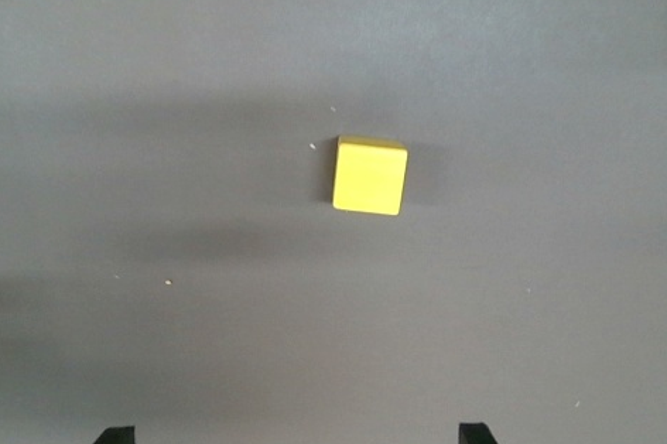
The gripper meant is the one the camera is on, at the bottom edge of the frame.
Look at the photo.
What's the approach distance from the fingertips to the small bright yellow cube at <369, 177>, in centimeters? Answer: 24.3 cm
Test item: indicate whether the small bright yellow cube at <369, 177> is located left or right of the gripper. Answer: Right
